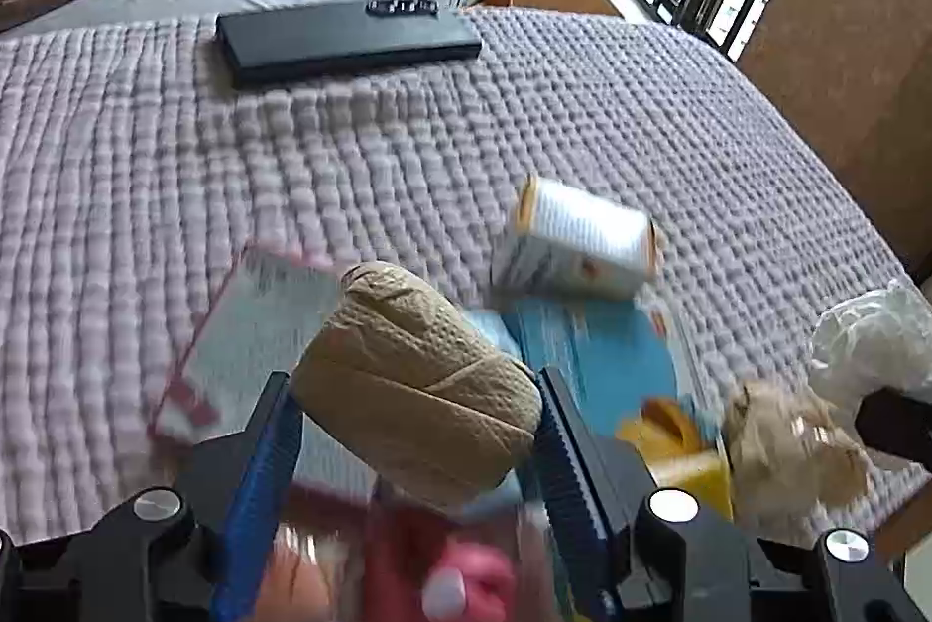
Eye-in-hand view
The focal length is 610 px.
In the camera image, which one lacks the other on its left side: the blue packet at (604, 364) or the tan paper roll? The tan paper roll
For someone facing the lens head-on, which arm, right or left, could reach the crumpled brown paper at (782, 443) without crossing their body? Left
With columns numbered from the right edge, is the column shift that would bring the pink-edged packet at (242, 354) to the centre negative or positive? Negative
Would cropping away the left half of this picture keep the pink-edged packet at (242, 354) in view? No
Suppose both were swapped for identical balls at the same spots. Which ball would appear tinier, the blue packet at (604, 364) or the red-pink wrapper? The blue packet
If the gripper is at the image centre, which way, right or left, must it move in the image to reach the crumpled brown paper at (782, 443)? Right
